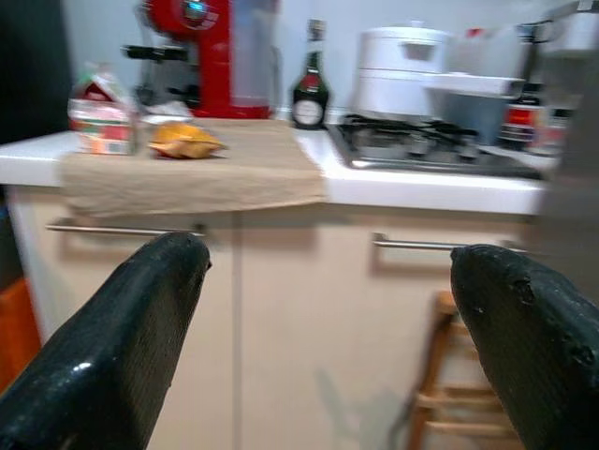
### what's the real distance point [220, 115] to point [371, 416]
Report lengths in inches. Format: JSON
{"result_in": 25.3}

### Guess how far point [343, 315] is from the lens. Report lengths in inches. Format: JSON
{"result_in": 21.9}

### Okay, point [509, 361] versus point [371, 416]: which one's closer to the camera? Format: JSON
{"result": "point [509, 361]"}

